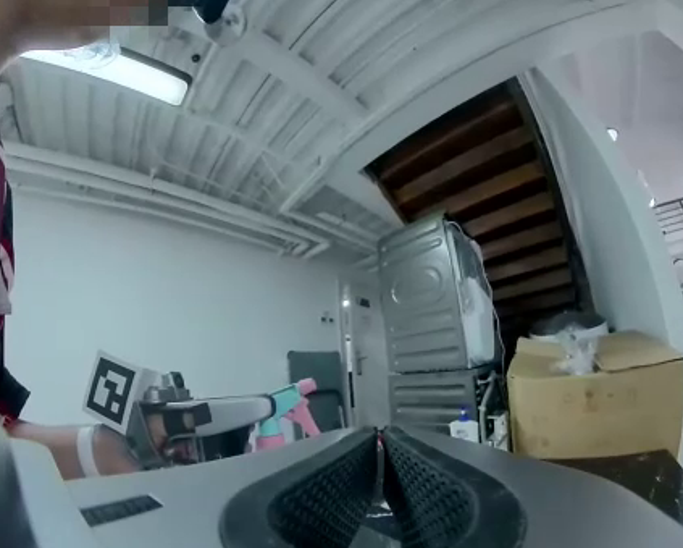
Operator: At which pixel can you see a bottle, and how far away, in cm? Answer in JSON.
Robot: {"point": [289, 406], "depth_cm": 24}
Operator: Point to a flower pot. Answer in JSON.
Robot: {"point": null}
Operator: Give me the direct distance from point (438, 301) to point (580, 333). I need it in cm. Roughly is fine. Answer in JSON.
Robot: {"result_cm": 92}
